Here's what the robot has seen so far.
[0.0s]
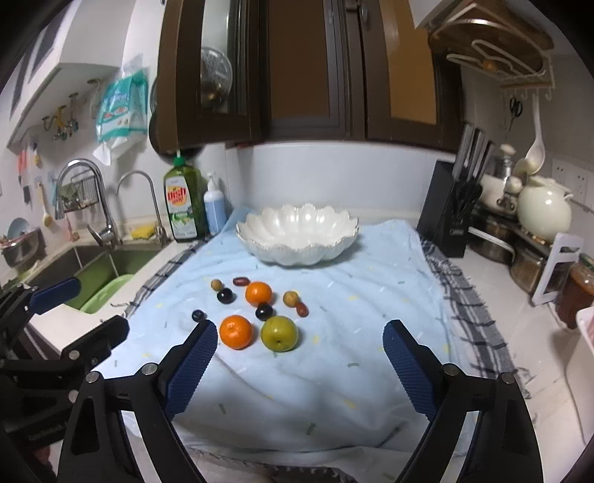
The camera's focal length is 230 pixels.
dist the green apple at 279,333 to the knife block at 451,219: 46.7 centimetres
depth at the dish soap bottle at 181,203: 55.9 centimetres
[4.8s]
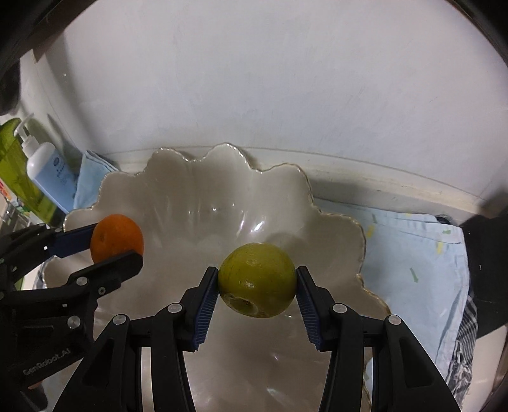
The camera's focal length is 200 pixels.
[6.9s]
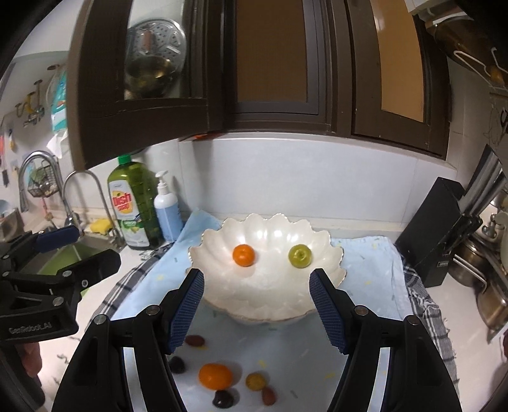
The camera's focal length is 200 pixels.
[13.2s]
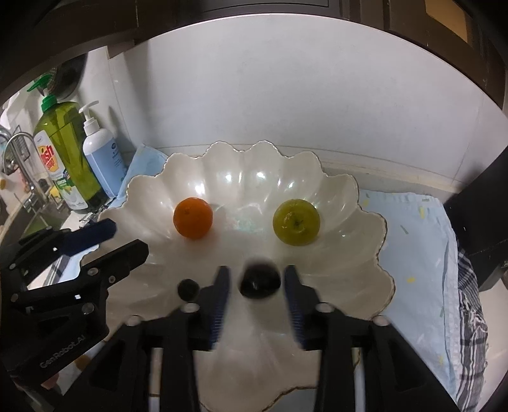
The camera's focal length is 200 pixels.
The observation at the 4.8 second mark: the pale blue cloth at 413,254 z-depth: 15.5 centimetres
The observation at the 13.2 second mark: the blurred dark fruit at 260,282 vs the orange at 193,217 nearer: the blurred dark fruit
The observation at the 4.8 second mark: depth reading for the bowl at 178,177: 17.0 centimetres
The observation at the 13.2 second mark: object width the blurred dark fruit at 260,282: 2.3 centimetres
